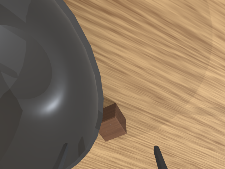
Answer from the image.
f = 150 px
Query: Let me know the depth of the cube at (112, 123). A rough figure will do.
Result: 5 in.
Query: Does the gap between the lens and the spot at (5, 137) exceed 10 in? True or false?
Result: False.
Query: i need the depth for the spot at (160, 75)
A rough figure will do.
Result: 5 in.
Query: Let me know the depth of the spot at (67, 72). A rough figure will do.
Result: 5 in.
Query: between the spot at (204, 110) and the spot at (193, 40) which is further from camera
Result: The spot at (204, 110).
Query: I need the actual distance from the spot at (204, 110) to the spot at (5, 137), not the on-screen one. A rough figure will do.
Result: 8 in.
